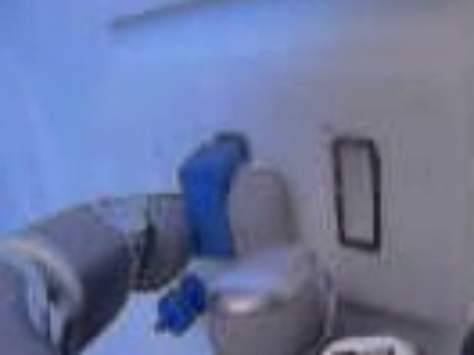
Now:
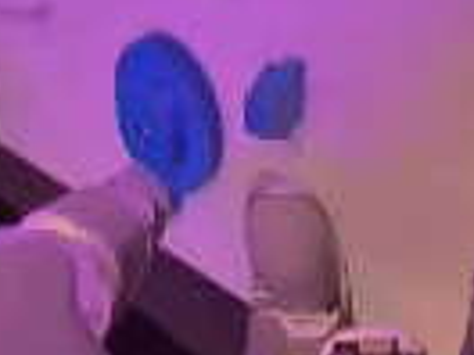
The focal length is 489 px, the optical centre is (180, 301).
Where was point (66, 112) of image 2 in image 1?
out of view
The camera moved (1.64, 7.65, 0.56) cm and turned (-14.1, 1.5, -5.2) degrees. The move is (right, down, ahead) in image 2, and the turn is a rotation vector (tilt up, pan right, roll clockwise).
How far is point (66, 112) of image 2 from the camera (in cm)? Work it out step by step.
Same point in image 1: out of view, so can't triangulate
Depth by eye ≈ 30.6 cm
